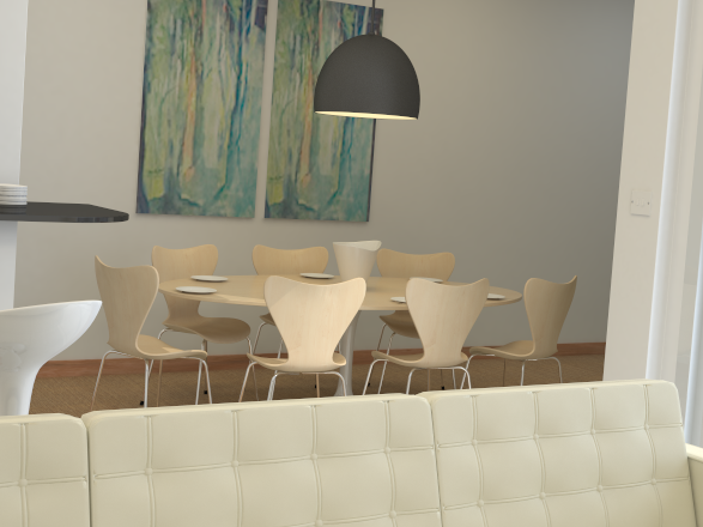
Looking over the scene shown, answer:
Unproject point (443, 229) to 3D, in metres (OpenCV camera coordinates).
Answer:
(0.69, -0.26, 7.92)

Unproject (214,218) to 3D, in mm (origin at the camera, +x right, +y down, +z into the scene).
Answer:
(-901, -297, 6967)

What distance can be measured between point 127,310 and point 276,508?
302 cm

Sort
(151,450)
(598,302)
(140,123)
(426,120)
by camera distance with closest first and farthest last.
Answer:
(151,450), (140,123), (426,120), (598,302)

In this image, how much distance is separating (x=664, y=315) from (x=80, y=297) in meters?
3.57

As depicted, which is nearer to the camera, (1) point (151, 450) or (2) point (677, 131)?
(1) point (151, 450)

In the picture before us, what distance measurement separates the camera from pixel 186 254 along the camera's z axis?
243 inches

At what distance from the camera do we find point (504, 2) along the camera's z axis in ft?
26.1

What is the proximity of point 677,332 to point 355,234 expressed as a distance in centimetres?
321

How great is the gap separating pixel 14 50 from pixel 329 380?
375 cm

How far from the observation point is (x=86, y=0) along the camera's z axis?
6.37 metres

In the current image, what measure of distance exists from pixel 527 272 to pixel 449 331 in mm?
3192

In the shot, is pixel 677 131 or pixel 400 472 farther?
pixel 677 131

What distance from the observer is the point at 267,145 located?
709 centimetres

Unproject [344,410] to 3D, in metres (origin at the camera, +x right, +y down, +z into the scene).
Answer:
(-0.02, 0.31, 2.27)

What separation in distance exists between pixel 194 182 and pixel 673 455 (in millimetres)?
4610

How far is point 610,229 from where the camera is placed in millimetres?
8772

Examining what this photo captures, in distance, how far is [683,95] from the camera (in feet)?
15.2

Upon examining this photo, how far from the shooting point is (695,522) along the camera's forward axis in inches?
108

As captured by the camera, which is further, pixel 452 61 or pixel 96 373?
pixel 452 61

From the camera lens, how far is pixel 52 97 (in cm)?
633

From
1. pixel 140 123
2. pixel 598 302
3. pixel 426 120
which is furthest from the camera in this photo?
pixel 598 302

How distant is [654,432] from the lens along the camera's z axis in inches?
107
